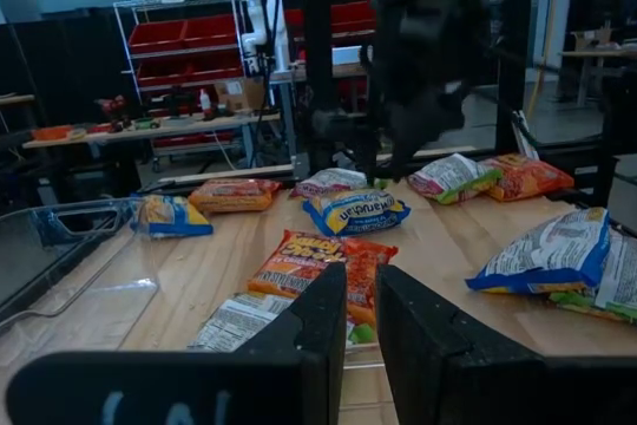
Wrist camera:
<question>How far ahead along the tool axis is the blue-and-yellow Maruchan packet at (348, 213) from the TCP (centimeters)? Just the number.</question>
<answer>39.5</answer>
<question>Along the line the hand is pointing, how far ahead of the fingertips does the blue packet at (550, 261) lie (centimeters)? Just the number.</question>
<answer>21.4</answer>
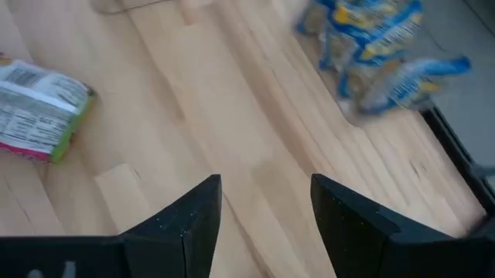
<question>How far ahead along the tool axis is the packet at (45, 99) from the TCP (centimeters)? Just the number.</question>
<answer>18.0</answer>
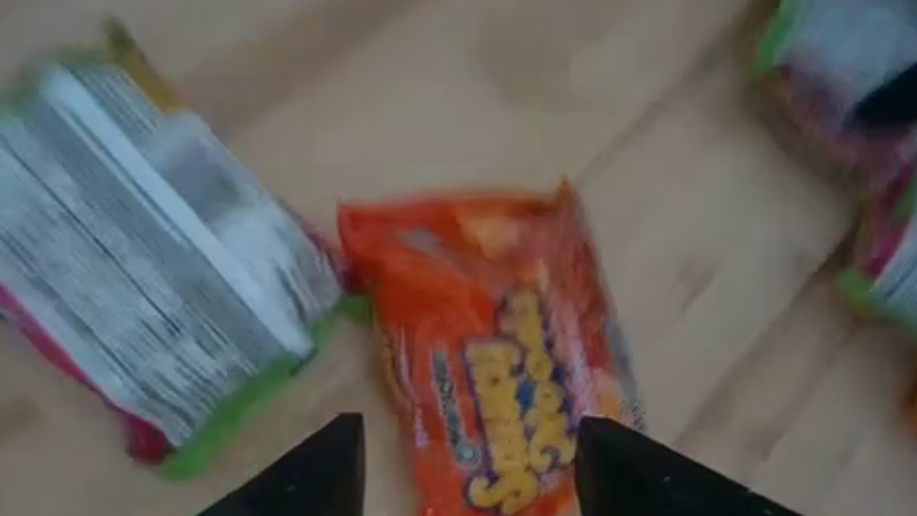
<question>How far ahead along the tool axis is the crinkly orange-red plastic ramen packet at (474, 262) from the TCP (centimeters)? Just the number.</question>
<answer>15.1</answer>
